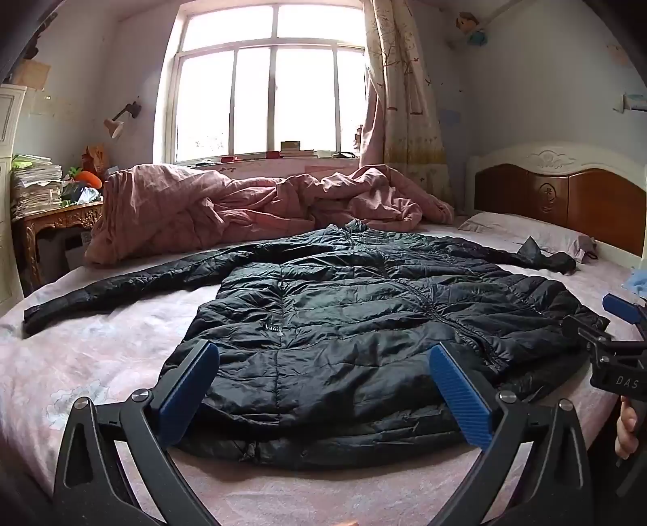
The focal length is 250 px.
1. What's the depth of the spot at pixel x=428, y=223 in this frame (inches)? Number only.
44.6
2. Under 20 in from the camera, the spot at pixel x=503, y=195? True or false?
False.
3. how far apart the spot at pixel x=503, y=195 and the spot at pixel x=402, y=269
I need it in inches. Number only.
53.2
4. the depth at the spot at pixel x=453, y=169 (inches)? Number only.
59.2
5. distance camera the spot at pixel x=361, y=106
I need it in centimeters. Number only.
144.8
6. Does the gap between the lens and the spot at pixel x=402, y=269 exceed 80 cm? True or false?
False.
